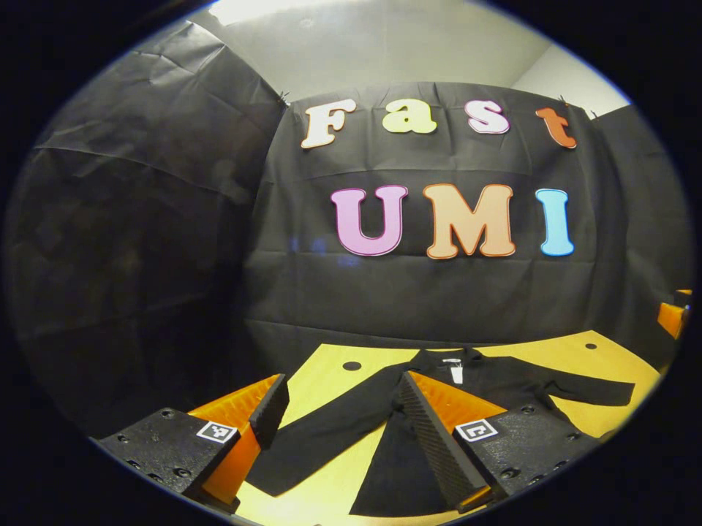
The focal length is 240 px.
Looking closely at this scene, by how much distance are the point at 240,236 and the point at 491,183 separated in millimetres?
1040

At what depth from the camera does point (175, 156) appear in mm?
451

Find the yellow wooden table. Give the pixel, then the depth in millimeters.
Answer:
(330, 379), 493 millimeters

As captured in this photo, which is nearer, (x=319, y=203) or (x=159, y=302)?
(x=159, y=302)

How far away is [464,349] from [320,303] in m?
0.582

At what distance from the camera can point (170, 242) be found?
19.44 inches

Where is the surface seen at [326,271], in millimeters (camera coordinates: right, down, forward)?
(-98, 38, 922)

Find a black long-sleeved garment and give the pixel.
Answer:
(390,454)

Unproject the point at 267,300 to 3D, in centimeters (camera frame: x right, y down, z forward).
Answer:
(-36.7, 18.7, 95.7)

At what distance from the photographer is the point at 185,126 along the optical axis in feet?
1.446

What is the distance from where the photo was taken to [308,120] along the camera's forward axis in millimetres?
983

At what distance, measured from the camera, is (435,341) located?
0.790 m

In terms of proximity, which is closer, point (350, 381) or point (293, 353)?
point (350, 381)

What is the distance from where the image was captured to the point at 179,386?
451 millimetres

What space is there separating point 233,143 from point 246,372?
1.119 m

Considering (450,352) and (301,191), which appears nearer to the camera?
(450,352)

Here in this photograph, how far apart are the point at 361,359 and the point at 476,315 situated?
1.523 ft

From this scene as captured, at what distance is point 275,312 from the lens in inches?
37.46

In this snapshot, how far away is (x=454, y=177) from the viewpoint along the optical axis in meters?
0.777
